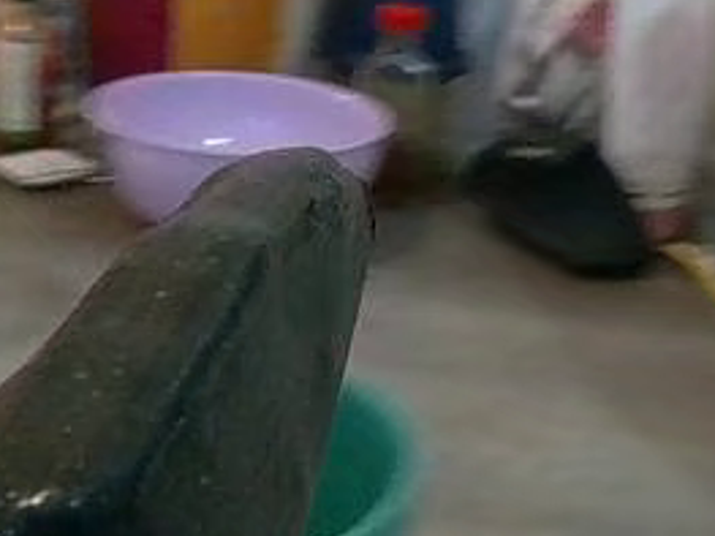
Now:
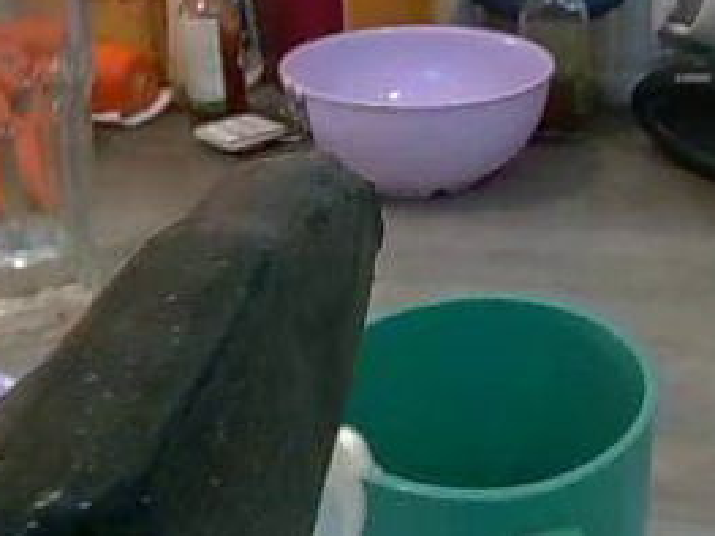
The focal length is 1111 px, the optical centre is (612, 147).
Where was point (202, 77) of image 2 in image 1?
[10, 105]
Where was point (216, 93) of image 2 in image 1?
[24, 123]
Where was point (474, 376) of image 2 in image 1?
hidden
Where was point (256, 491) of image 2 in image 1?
on the gripper
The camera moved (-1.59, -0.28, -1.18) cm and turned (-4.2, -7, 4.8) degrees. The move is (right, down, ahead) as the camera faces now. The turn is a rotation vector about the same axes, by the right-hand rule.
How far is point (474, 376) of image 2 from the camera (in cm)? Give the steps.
Same point in image 1: hidden, so can't triangulate
Depth by eye: about 28.3 cm
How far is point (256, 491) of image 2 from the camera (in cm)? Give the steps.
Same point in image 1: it moves with the camera, so can't triangulate
Depth by eye: about 7.2 cm
